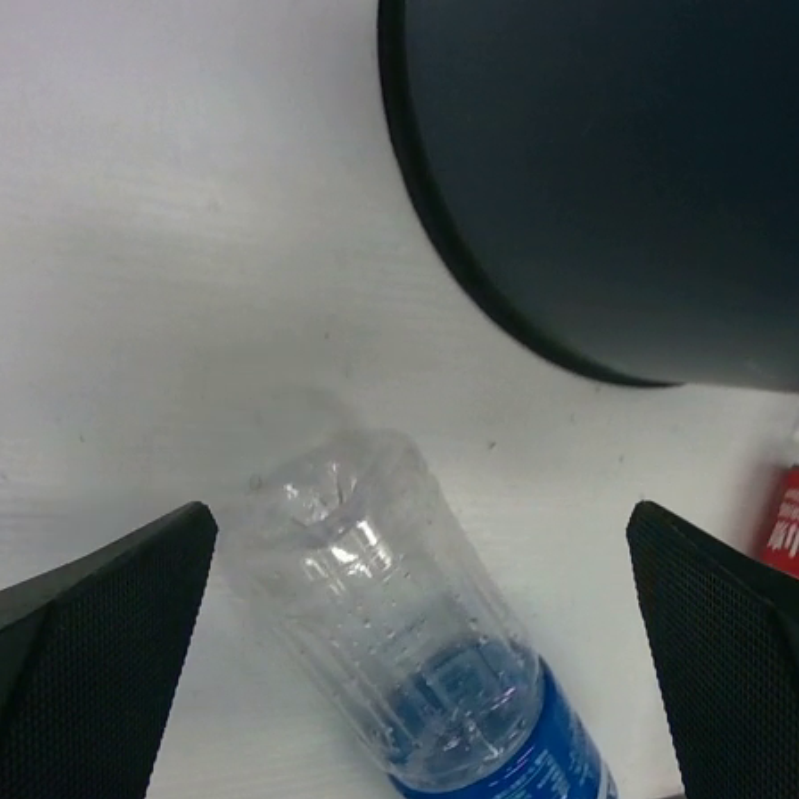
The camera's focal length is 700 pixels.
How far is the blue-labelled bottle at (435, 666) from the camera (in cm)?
26.5
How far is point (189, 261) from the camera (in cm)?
20.6
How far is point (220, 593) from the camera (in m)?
0.224
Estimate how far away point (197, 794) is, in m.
0.231
